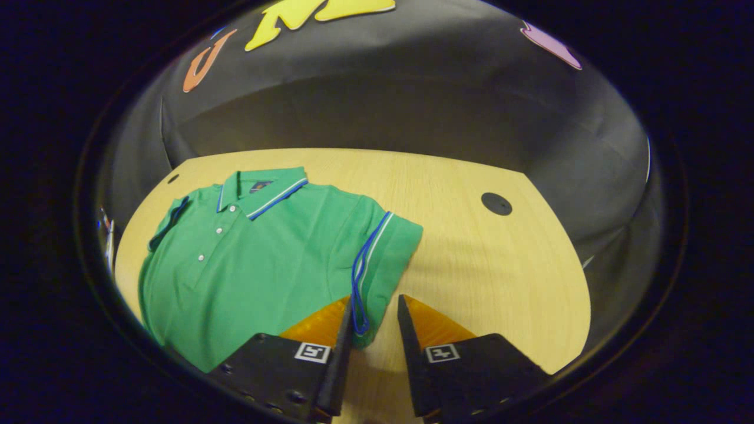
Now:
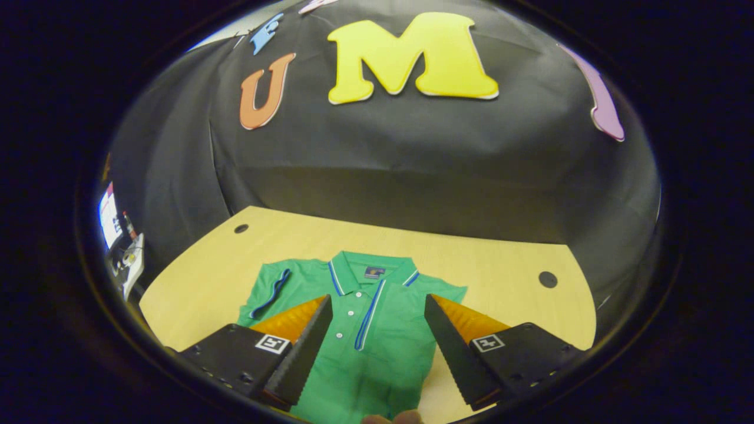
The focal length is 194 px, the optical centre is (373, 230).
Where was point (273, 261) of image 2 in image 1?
[183, 196]
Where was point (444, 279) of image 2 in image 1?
[337, 186]
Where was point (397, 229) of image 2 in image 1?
[303, 149]
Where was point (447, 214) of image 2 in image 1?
[351, 121]
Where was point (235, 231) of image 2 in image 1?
[169, 182]
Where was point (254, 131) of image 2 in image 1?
[190, 92]
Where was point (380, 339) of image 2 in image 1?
[238, 256]
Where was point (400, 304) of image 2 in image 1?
[269, 214]
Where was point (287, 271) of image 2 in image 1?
[187, 199]
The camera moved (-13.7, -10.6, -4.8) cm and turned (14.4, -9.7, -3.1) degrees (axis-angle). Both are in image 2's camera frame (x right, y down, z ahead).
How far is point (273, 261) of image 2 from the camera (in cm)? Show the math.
Same point in image 1: (183, 196)
Lens distortion: too large to triangulate
Estimated depth ≈ 39.3 cm
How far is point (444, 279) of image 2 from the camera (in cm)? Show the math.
Same point in image 1: (337, 186)
Lens distortion: too large to triangulate
Estimated depth ≈ 32.8 cm
